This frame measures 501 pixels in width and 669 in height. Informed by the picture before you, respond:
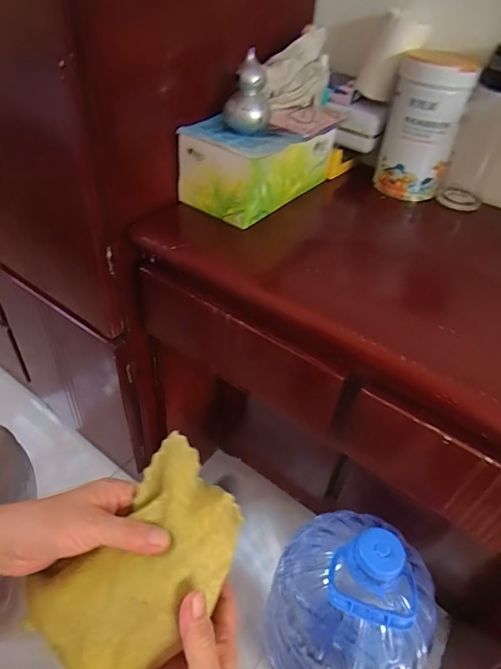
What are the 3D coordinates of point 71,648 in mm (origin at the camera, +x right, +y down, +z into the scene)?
(-137, 241, 338)

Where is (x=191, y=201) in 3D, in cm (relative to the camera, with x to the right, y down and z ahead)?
(-8.7, -19.6, 64.9)

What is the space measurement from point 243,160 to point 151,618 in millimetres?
492

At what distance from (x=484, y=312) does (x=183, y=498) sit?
0.673 metres

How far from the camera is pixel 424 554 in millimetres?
1069

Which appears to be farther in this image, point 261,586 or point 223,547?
point 261,586

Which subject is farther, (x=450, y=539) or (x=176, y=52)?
(x=450, y=539)

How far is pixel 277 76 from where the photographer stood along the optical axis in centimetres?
67.0

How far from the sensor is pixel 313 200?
2.572 feet

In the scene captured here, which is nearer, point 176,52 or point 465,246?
point 176,52

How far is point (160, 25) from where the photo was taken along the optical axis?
59.0 centimetres

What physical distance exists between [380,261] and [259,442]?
510 mm

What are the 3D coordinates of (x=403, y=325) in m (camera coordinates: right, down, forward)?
(0.294, -0.016, 0.846)

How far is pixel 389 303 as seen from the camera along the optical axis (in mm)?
846

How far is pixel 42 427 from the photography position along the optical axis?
132.9cm

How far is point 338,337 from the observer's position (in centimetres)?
46.5

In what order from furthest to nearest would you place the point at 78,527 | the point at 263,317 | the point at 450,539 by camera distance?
the point at 450,539, the point at 263,317, the point at 78,527

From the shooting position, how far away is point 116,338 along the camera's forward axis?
0.715 m

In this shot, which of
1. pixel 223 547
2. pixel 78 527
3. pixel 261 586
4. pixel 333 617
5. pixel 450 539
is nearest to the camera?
pixel 78 527

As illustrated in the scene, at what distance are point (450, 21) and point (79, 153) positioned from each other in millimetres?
872

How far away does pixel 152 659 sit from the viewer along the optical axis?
346 millimetres

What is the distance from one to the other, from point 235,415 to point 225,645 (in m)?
0.648

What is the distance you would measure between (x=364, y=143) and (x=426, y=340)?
37.6 centimetres
